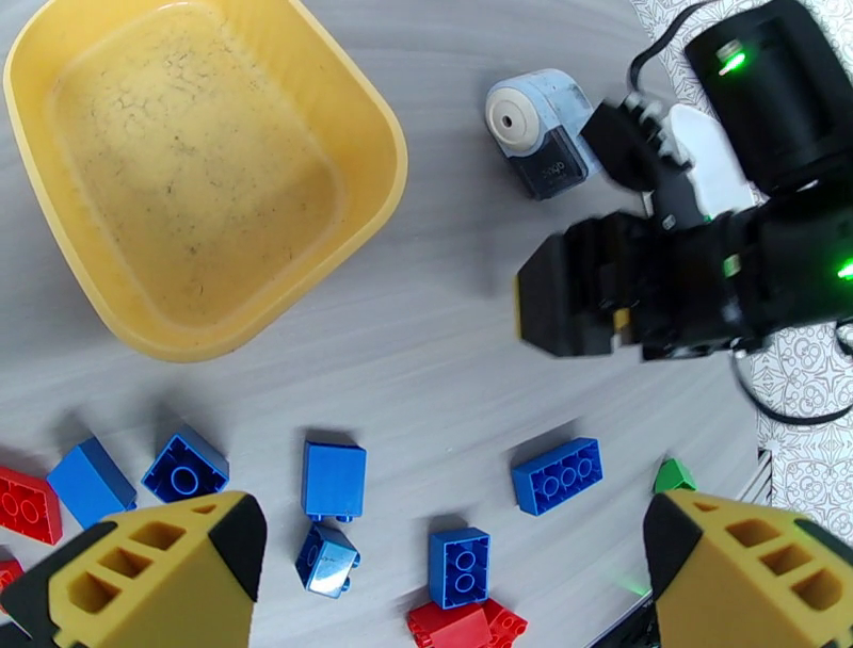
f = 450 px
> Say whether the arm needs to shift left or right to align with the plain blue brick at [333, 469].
left
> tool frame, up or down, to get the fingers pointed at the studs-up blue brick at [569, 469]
down
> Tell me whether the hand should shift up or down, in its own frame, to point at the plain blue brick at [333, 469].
down
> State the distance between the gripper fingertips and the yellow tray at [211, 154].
~22.8 centimeters
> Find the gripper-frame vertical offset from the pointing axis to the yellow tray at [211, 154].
up by 6.5 centimeters
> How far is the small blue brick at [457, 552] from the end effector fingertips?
~17.4 centimeters
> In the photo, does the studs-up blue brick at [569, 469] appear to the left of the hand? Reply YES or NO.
NO
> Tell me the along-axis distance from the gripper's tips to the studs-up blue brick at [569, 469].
~14.2 centimeters
